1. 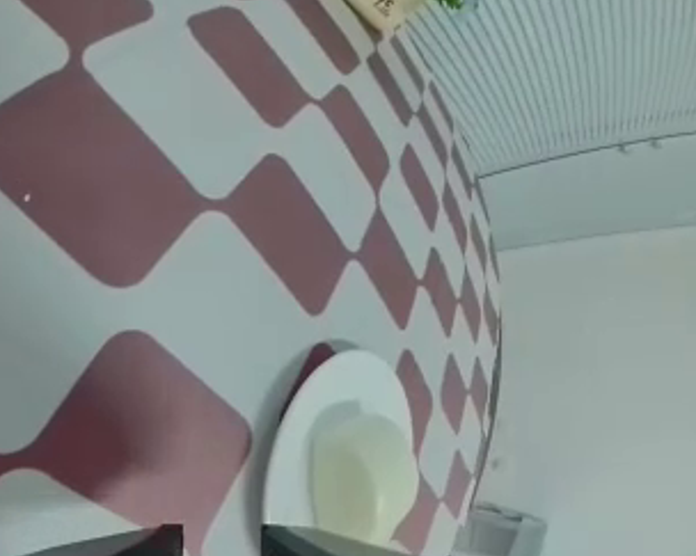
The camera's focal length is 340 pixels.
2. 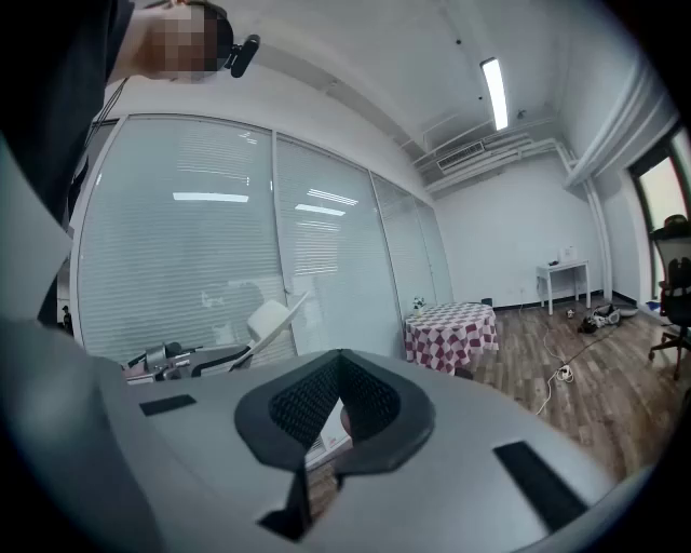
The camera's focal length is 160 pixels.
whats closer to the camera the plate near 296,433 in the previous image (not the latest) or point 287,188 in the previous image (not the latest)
The plate near 296,433 in the previous image (not the latest)
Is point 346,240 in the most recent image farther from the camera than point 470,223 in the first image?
Yes
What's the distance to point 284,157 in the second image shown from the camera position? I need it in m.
1.034 m
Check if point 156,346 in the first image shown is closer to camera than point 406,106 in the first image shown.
Yes
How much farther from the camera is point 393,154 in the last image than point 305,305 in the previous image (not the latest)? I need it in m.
2.099 m
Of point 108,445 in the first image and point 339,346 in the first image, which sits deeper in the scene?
Point 339,346 in the first image
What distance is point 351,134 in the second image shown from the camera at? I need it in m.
1.614 m
